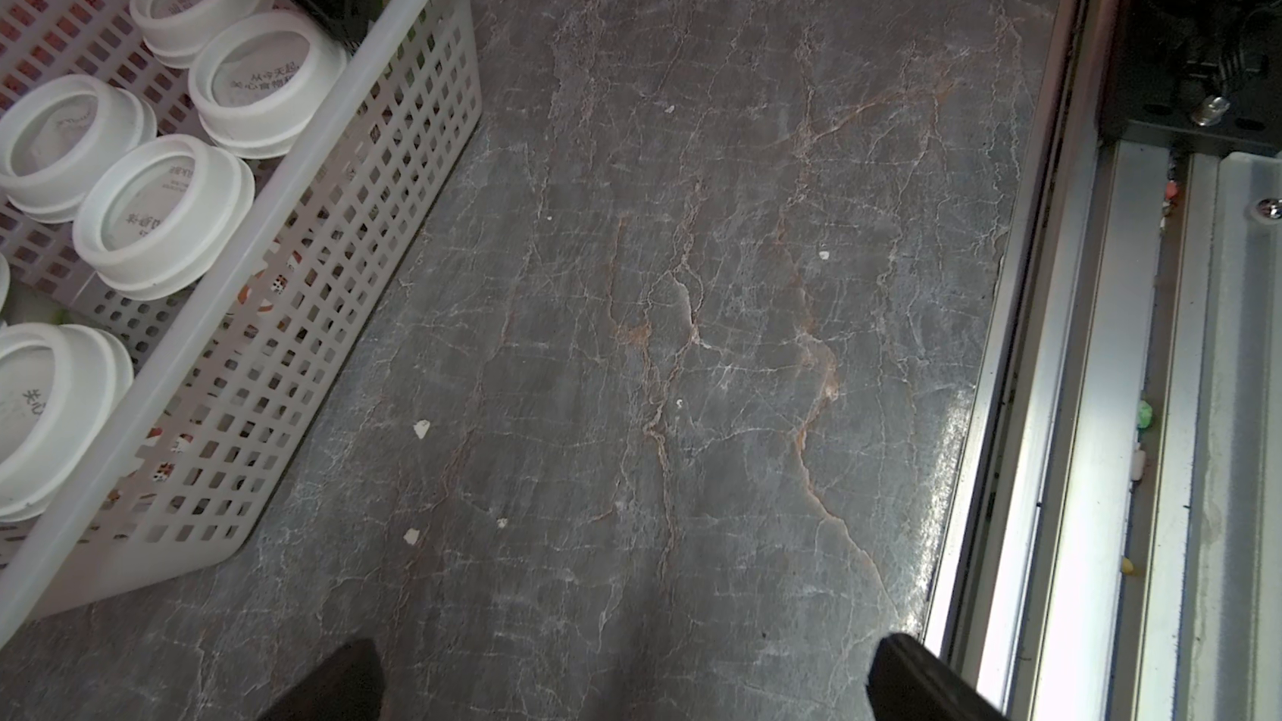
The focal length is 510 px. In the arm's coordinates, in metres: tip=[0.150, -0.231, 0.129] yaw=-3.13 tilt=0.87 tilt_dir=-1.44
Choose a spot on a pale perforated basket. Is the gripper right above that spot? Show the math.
Pale perforated basket: at (240, 346)
Going straight down, the gripper lands at: (673, 627)
Error right in the image ≈ -0.151 m
Error up in the image ≈ 0.092 m
Image right, in the arm's axes = (cos(yaw), sin(yaw)) = (cos(-3.13), sin(-3.13)) = (-1.000, -0.012)
Image up, in the arm's axes = (-sin(yaw), cos(yaw)) = (0.012, -1.000)
Move = error right * image right + error up * image up = -0.151 * (-1.000, -0.012) + 0.092 * (0.012, -1.000) = (0.152, -0.090) m
New position = tip + move = (0.150, -0.231) + (0.152, -0.090) = (0.302, -0.321) m
Length of the move = sqrt(0.152^2 + (-0.090)^2) = 0.177 m
Lined up (within 0.02 m)? 0.177 >= 0.02, so no
